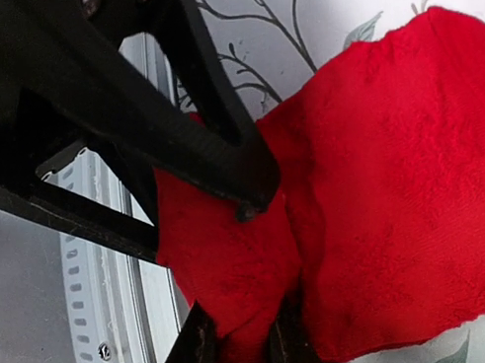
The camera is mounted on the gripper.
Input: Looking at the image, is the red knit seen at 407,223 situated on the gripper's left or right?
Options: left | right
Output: right
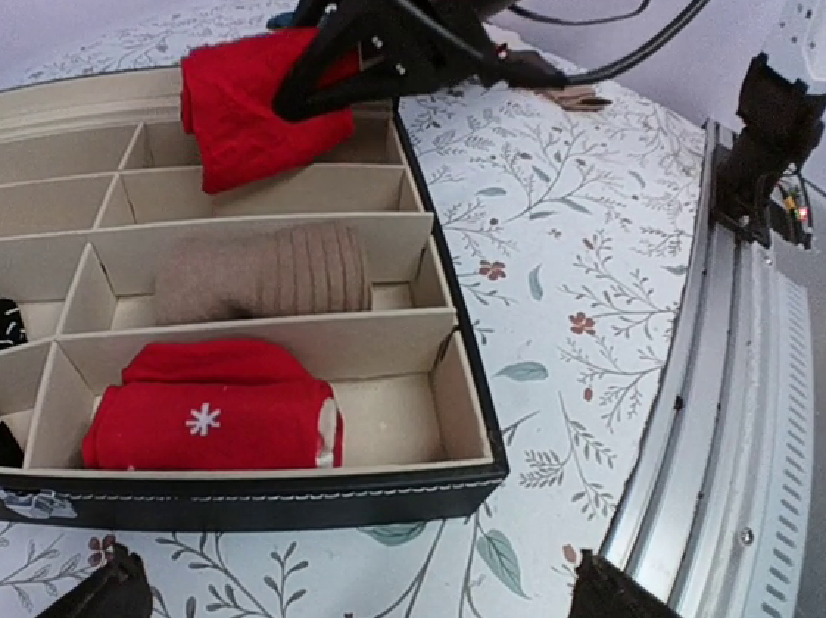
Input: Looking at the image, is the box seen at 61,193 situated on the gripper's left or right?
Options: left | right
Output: left
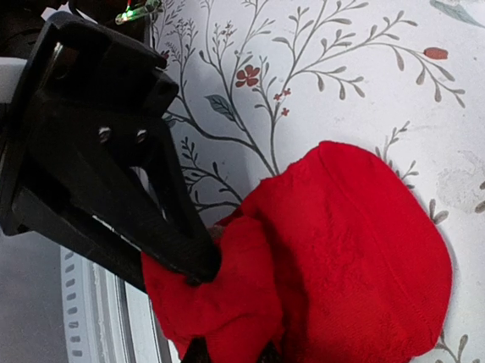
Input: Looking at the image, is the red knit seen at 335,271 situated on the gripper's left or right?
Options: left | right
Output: right
